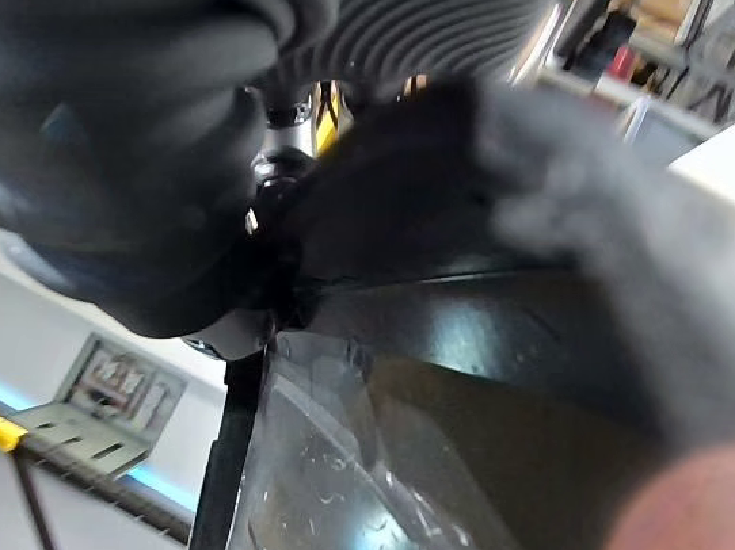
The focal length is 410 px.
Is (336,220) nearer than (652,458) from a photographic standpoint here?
No

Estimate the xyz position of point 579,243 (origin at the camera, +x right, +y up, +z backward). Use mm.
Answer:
(32, 5, -65)

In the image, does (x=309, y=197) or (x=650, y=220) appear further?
(x=309, y=197)

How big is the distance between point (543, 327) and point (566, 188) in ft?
0.074

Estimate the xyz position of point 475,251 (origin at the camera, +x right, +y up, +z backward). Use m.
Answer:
(0.019, 0.004, -0.073)

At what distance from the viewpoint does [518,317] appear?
67 millimetres

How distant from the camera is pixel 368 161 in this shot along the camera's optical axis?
86 millimetres

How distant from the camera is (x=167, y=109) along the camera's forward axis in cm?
4.9

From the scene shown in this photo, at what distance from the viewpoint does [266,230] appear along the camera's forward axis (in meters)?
0.104

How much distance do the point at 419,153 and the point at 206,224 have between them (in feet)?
0.139

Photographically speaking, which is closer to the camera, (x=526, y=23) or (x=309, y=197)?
(x=526, y=23)

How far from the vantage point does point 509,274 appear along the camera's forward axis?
70 millimetres

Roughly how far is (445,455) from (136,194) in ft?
0.215

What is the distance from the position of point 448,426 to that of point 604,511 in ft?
0.077

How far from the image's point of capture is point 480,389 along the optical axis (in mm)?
69

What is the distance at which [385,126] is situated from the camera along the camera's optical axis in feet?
0.272

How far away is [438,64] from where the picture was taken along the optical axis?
75 mm

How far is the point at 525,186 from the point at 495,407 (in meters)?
0.037

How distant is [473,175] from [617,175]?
0.071ft

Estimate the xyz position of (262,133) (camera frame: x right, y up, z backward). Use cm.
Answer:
(-1.7, 2.2, -6.4)

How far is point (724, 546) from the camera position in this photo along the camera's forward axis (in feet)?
0.176
